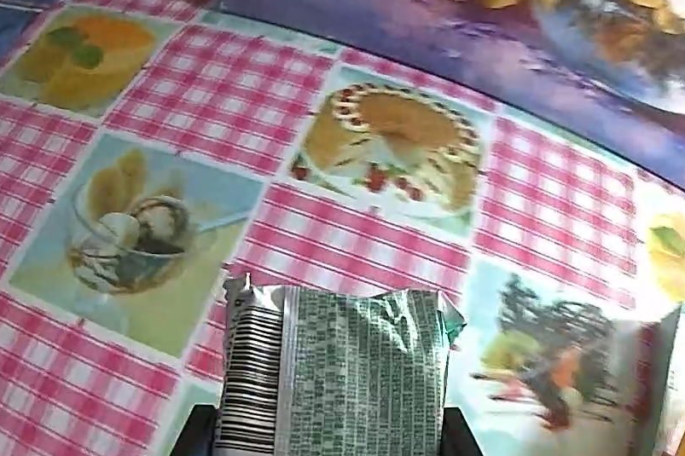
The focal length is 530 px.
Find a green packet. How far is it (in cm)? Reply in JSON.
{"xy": [333, 385], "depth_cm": 10.9}
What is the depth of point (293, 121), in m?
0.328
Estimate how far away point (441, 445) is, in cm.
10.5
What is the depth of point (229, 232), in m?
0.288
